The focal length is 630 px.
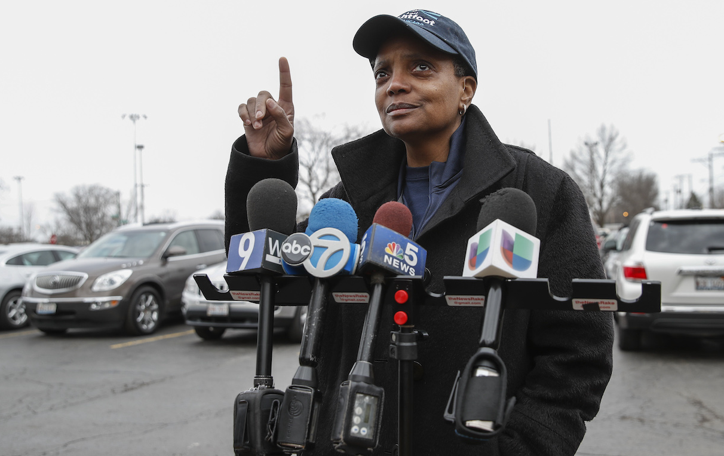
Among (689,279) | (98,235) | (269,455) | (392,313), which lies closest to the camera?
(269,455)

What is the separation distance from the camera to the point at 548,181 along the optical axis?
1.75 m

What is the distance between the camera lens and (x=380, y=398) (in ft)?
3.86

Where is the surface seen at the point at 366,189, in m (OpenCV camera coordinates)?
(0.01, -0.12, 1.90)

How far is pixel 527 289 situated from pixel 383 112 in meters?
0.79

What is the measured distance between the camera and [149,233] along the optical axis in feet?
36.7

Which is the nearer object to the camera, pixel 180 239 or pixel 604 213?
pixel 180 239

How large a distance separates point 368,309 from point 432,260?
0.47 meters

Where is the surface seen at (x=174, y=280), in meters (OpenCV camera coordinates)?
(-3.12, 0.88, 10.72)

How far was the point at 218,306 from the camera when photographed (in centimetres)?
890

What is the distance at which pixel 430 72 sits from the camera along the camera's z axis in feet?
5.77

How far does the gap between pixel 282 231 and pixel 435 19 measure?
745mm

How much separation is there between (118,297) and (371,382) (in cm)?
942

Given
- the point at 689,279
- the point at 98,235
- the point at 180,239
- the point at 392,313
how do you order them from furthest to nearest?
the point at 98,235, the point at 180,239, the point at 689,279, the point at 392,313

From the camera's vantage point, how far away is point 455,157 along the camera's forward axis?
1.83 m

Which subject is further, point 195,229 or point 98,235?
point 98,235

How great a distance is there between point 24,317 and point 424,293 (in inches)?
485

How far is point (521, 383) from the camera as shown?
168 centimetres

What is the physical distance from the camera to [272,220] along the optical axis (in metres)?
1.48

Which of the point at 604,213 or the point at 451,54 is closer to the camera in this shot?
the point at 451,54

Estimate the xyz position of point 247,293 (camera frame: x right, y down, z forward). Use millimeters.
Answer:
(-266, 152, 1480)

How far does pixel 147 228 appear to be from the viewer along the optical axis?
1138 centimetres

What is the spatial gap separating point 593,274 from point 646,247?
6.30 meters
